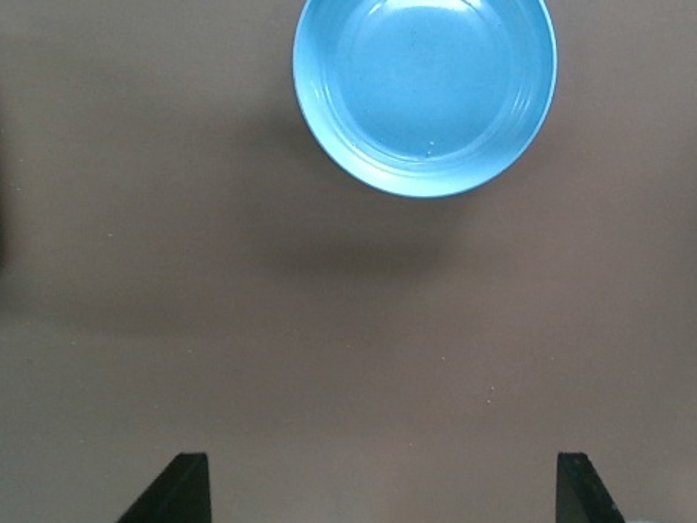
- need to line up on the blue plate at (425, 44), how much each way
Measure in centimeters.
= 1.2 right, 18.9 up
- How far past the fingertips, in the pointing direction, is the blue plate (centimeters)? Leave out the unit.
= 30.9
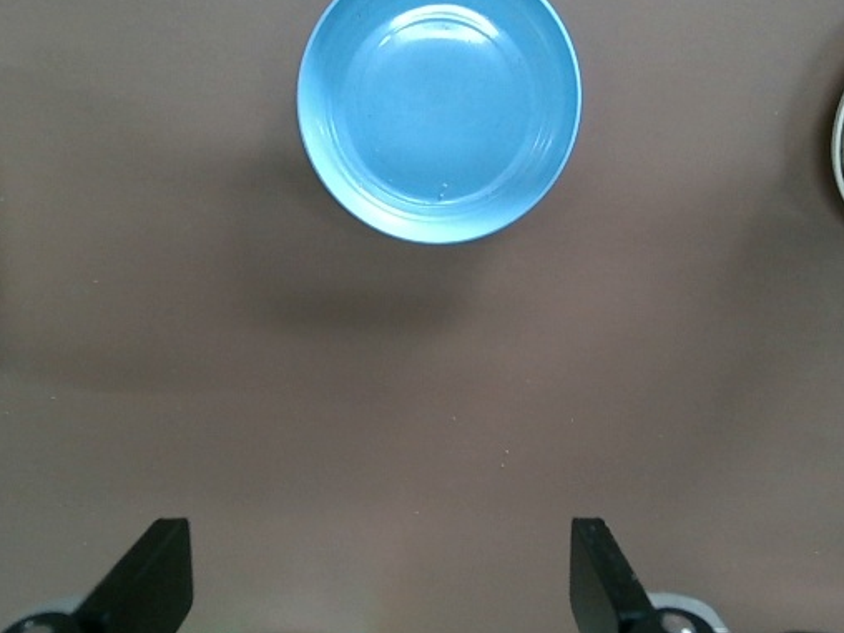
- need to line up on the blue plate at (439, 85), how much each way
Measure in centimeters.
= 2.1 right, 18.1 up
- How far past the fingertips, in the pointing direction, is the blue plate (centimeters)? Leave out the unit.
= 31.7
